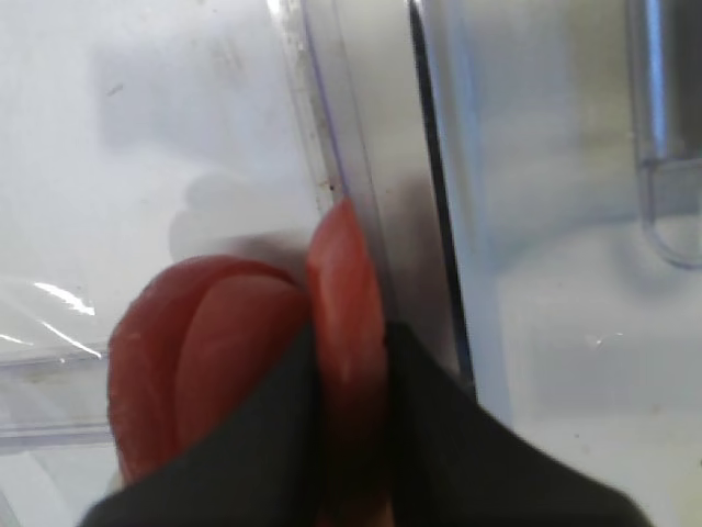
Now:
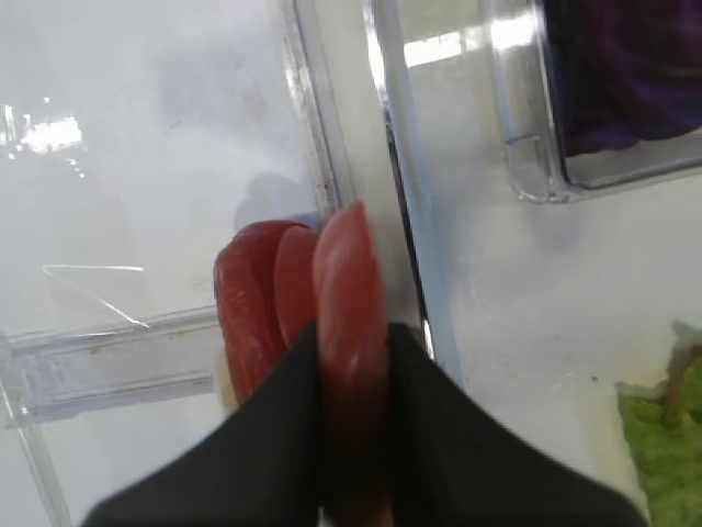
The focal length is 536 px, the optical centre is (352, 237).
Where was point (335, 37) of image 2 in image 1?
out of view
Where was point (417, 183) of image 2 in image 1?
[467, 187]
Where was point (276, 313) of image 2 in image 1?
hidden
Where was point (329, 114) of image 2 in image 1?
[338, 80]
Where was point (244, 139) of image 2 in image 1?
[213, 114]
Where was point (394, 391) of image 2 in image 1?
on the gripper
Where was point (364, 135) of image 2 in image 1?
[390, 113]
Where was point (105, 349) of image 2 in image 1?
[48, 380]
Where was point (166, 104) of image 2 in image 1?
[98, 59]
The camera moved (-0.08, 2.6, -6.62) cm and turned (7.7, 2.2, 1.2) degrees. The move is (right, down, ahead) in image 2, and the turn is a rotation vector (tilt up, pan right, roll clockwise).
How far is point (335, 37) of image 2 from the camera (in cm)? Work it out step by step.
Match in image 1: out of view, so can't triangulate
Depth by eye ≈ 19.9 cm
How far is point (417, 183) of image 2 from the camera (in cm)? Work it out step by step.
Match in image 1: (467, 187)
Lens distortion: small
Without the rotation = (467, 187) rotated by (-7.7, -2.2, -1.2) degrees = (445, 257)
Disparity in y = 257 − 183 = 74 px
Pixels from centre = 257 − 237 = 20 px
Depth = (focal length × move down − pixels from centre × move ahead) ÷ disparity = (536 × 2.6 − 20 × (-6.62)) ÷ 74 = (1393.6 − (-132.4)) ÷ 74 = 1526 ÷ 74 = 20.6 cm
